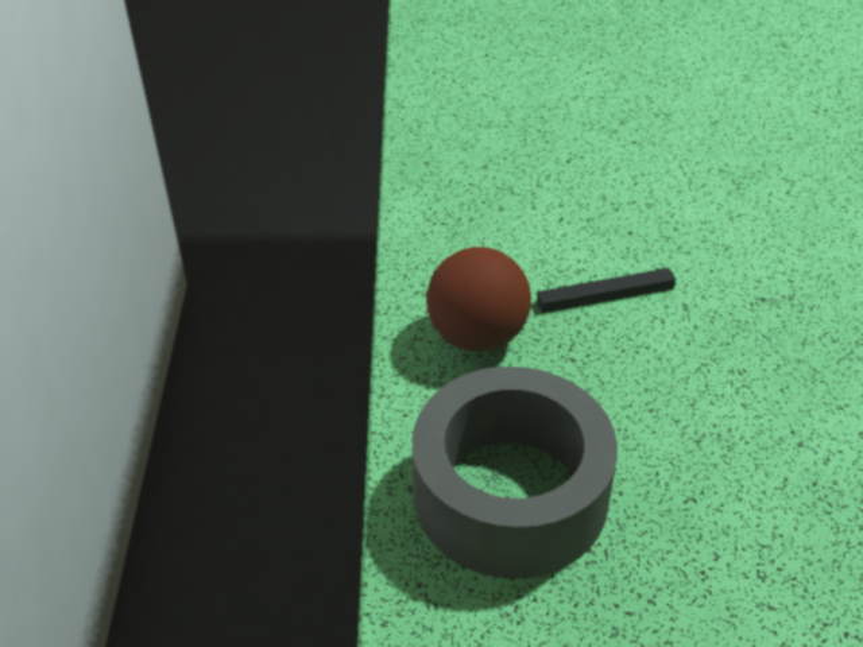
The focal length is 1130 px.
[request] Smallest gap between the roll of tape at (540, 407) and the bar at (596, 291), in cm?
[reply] 9.5 cm
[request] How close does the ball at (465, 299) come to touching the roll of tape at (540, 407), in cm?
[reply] 4.0 cm
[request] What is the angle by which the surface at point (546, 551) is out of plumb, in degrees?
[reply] 0 deg
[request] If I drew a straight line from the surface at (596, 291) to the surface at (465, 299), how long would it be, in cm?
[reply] 11.4 cm
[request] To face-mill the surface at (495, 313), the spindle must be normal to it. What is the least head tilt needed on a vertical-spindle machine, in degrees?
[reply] 64 deg
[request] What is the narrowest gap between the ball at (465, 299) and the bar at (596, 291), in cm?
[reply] 2.1 cm
